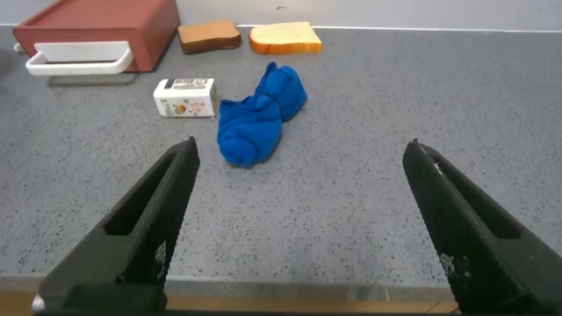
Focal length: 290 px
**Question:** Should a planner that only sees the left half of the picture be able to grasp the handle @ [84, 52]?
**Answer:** yes

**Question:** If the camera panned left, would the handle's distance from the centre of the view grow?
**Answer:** no

